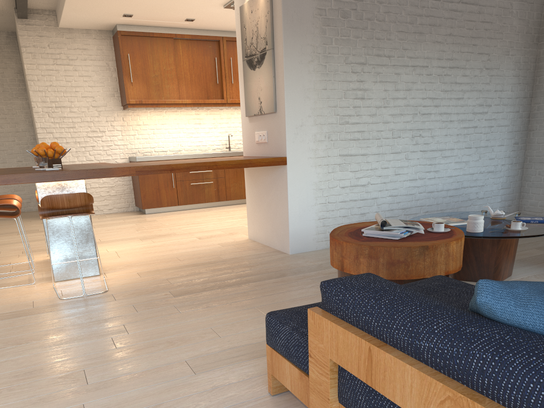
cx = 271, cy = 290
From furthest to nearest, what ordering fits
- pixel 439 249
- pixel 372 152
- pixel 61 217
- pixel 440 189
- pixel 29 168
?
pixel 440 189
pixel 372 152
pixel 29 168
pixel 61 217
pixel 439 249

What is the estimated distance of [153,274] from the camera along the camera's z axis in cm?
404

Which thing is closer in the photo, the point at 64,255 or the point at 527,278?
the point at 527,278

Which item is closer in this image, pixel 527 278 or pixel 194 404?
pixel 194 404

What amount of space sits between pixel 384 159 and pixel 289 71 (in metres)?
1.34

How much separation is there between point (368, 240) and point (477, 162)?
326 centimetres

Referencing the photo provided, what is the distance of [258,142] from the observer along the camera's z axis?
467 cm

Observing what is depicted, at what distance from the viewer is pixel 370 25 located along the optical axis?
14.0 ft

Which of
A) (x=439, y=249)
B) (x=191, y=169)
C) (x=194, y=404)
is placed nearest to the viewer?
(x=194, y=404)

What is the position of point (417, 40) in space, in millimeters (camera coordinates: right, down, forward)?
(1435, -2456, 4556)

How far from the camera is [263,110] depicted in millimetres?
4428

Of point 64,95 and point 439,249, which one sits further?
point 64,95

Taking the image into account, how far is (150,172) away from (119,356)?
5.97 feet

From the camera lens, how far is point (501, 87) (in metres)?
5.21

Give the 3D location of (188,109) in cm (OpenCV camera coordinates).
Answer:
(-145, -315, 806)

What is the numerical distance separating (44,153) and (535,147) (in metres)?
5.37

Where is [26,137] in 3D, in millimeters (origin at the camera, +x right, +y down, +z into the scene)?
(-4457, -2775, 8400)

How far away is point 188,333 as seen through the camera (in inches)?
108

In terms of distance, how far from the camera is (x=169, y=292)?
3509mm

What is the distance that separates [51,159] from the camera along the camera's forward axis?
151 inches

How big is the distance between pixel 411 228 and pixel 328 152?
1.78 metres

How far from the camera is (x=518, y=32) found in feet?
16.8

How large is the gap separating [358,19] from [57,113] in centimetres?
509
